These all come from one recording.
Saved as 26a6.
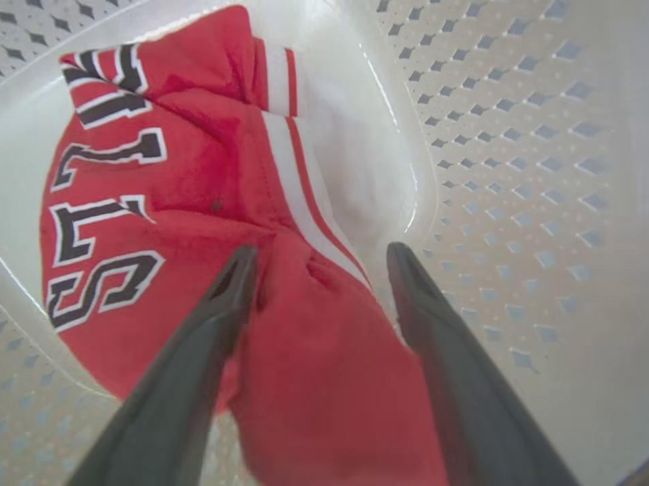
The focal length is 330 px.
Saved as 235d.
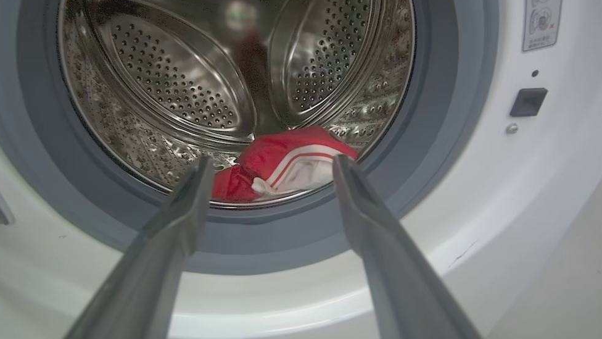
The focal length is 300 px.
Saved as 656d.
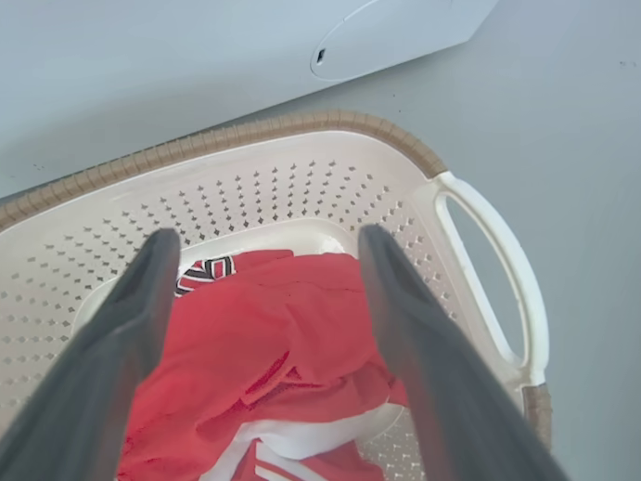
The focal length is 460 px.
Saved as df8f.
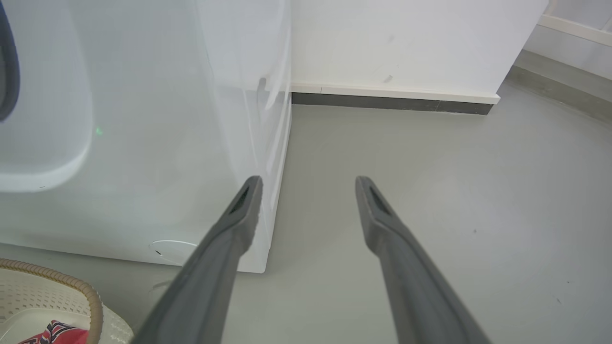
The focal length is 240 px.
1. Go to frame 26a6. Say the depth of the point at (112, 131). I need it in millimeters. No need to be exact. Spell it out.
one hundred forty-six millimetres
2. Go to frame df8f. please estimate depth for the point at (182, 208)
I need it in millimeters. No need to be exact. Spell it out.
two hundred sixty millimetres
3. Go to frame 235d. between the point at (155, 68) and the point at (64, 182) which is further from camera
the point at (155, 68)
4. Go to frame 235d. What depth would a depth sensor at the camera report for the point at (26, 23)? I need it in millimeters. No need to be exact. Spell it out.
one hundred sixty millimetres
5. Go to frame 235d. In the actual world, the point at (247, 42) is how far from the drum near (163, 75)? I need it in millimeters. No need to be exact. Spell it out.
one hundred sixty-seven millimetres
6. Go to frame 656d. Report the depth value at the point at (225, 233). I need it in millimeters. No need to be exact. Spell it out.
three hundred seventy-eight millimetres
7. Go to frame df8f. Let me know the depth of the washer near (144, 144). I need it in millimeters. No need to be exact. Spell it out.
one hundred ninety millimetres
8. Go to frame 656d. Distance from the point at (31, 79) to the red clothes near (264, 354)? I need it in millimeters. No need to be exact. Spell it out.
two hundred ten millimetres
